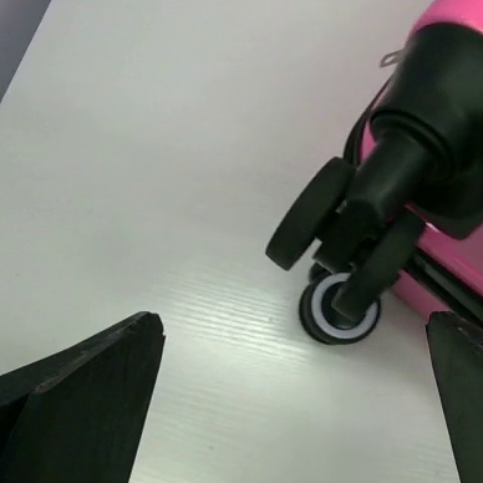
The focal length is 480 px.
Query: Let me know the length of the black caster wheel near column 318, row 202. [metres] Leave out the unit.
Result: 0.054
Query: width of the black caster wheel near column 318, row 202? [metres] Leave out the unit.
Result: 0.016
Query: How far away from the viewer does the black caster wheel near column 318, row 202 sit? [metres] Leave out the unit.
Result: 0.207
